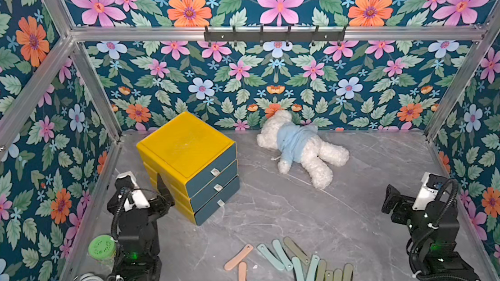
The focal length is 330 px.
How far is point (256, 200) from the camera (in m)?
1.045
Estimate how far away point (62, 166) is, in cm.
95.9
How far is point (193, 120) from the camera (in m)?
0.948
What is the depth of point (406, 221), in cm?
76.2
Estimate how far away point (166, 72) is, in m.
1.061
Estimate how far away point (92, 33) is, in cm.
94.6
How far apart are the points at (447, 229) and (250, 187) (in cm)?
59.2
